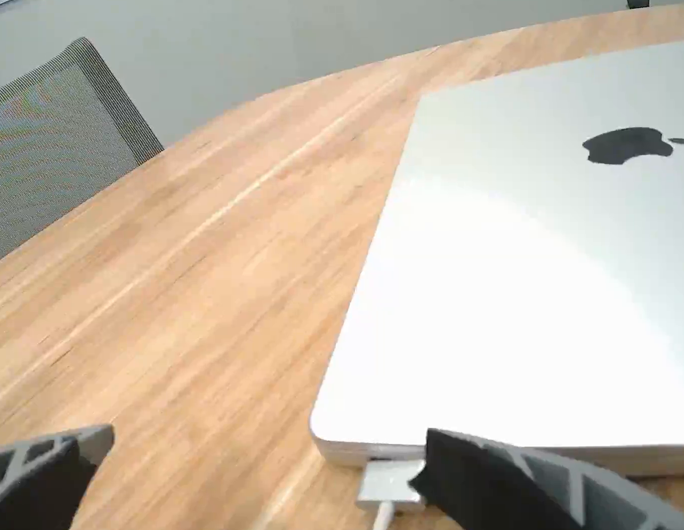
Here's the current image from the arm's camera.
Taking depth into account, the surface at [35, 299] and the MacBook @ [603, 265] are 37 centimetres apart.
From the lens, the MacBook @ [603, 265] is about 16 centimetres away.
From the lens, the surface at [35, 299] is about 34 centimetres away.
The real-world distance between the surface at [2, 482] and the surface at [244, 43] is approximately 242 centimetres.
The picture puts the surface at [349, 463] at a depth of 14 centimetres.
